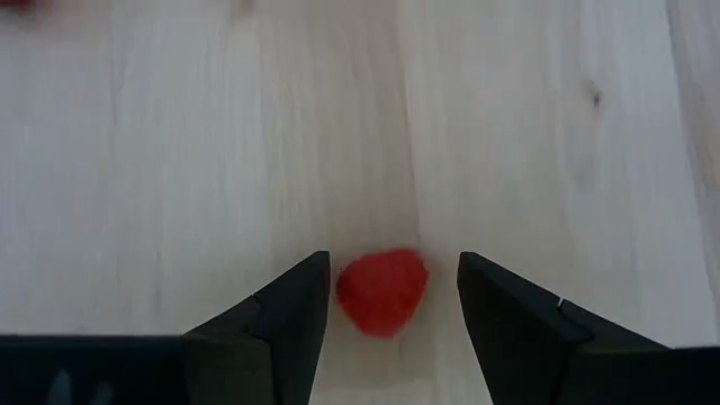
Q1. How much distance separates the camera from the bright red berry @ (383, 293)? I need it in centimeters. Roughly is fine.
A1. 11

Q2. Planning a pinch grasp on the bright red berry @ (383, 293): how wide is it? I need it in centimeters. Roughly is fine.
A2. 3

